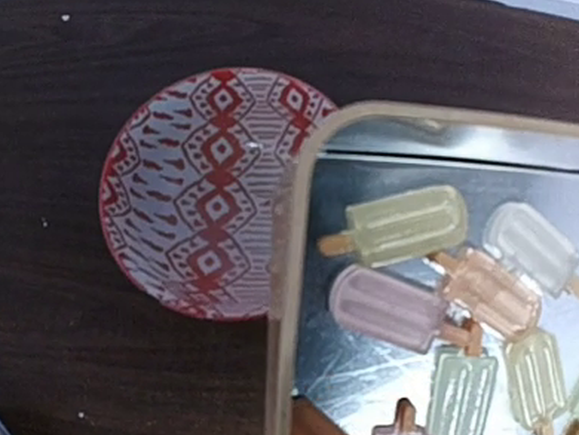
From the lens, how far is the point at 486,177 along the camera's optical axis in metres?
0.116

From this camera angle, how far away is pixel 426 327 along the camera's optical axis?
0.116 metres

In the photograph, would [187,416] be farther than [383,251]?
Yes

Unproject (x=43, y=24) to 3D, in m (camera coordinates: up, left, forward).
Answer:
(0.142, 0.178, 0.316)

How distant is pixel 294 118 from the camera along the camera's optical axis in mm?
240

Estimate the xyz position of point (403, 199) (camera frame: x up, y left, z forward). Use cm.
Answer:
(0.4, -2.6, 11.4)

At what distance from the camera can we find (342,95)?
11.37 inches

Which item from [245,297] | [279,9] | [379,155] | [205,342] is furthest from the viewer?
[279,9]

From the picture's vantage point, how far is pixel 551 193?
119 millimetres

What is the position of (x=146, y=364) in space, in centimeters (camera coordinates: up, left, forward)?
(-7.4, 7.2, 23.8)

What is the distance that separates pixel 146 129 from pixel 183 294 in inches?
3.20

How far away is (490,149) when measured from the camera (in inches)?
4.44

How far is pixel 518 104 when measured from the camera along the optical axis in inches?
11.27

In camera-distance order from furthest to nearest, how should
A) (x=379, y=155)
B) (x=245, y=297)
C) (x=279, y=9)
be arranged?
1. (x=279, y=9)
2. (x=245, y=297)
3. (x=379, y=155)

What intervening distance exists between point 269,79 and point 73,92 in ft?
0.477

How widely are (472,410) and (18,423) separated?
0.230 metres

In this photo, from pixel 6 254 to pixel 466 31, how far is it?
0.322 meters

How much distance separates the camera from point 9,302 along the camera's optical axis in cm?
24.9

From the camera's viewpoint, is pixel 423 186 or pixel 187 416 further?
pixel 187 416

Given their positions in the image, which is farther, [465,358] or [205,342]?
[205,342]

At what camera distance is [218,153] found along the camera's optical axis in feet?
0.845

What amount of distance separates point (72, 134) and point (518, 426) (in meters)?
0.278
